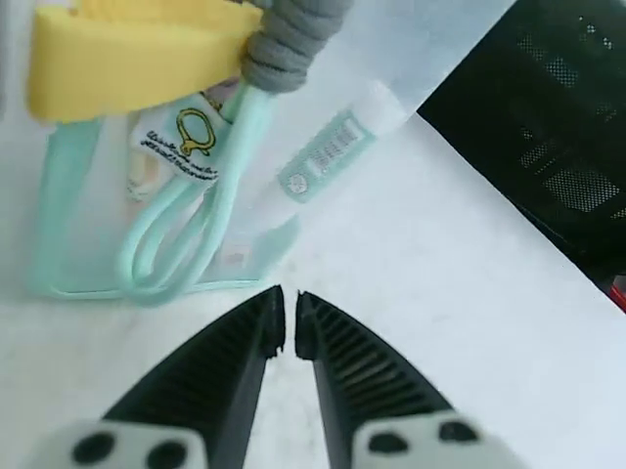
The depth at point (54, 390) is 19.0 centimeters.
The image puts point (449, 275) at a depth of 34.2 centimeters.
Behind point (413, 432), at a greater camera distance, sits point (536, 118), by 45.0 centimeters.
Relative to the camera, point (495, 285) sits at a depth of 35.8 centimeters.
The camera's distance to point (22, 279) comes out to 20.9 centimeters.
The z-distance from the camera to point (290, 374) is 23.9 centimeters.
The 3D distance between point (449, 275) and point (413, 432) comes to 27.6 centimeters.
